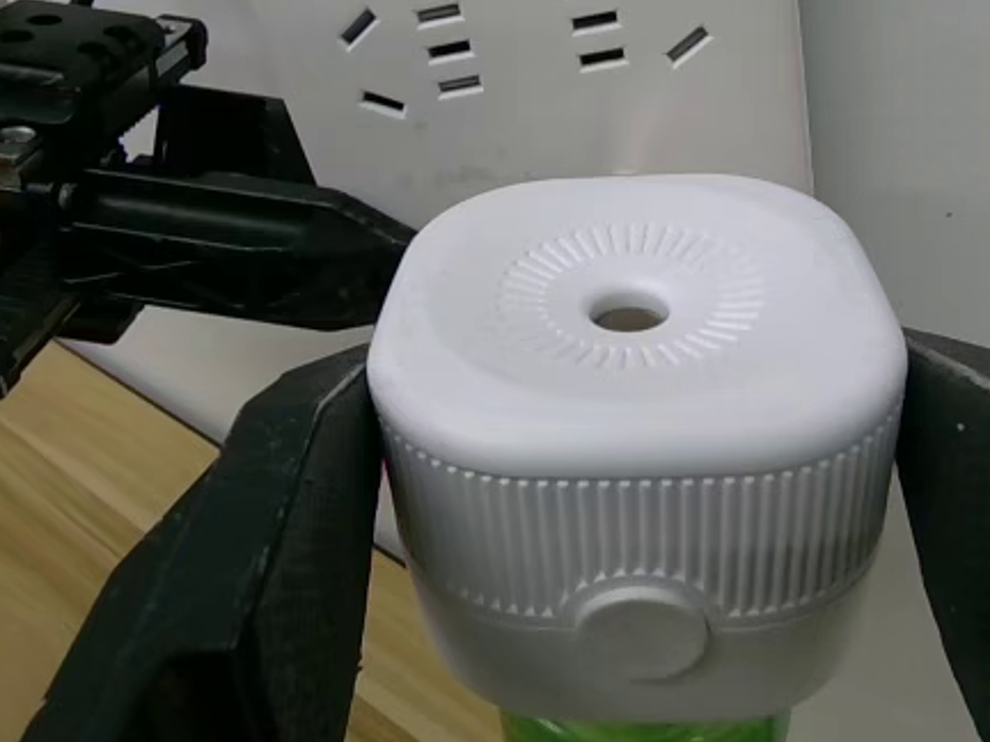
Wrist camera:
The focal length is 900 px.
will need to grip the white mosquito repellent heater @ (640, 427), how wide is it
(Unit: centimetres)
The white mosquito repellent heater @ (640, 427) is approximately 4.8 cm in width.
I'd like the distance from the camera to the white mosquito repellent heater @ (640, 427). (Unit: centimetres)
The distance between the lens and the white mosquito repellent heater @ (640, 427) is 7.8 cm.
